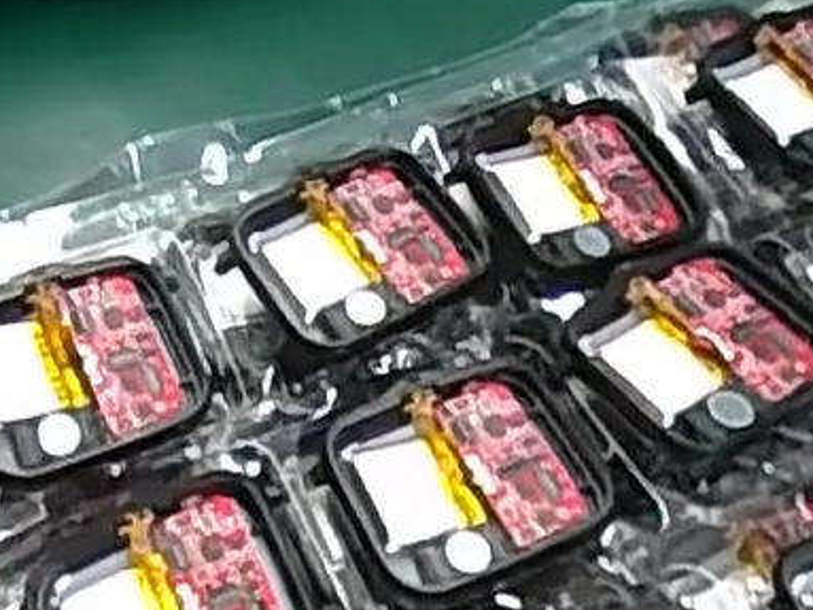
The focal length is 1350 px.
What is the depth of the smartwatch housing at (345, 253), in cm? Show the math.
Endpoints: (266, 305), (448, 197)
True size ~ 4.1 cm
Size in the image = sqrt((448 - 266)**2 + (305 - 197)**2) = 212 px
Distance from the camera = focal length * true size / size in the image = 1350 * 4.1 / 212 = 26.1 cm
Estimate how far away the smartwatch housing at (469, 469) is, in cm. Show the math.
Endpoints: (360, 546), (583, 433)
True size ~ 4.3 cm
Size in the image = sqrt((583 - 360)**2 + (546 - 433)**2) = 250 px
Distance from the camera = focal length * true size / size in the image = 1350 * 4.3 / 250 = 23.2 cm
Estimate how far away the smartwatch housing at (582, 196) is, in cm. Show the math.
Endpoints: (493, 235), (667, 151)
True size ~ 3.9 cm
Size in the image = sqrt((667 - 493)**2 + (235 - 151)**2) = 193 px
Distance from the camera = focal length * true size / size in the image = 1350 * 3.9 / 193 = 27.3 cm
